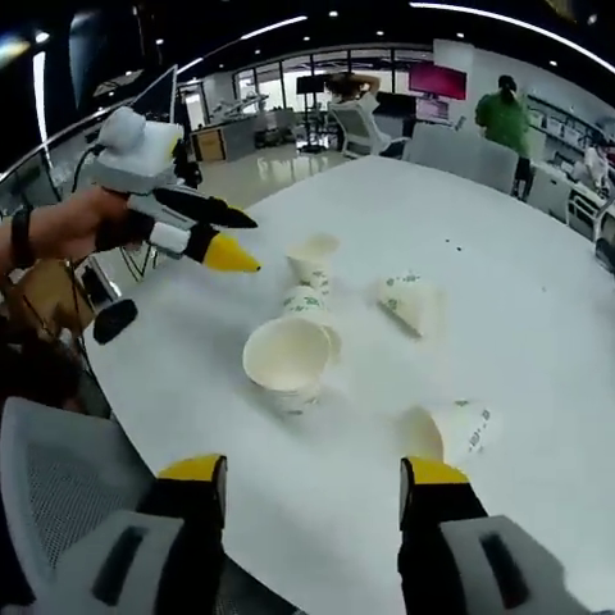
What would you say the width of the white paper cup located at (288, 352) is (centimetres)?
It's about 7.0 cm across.
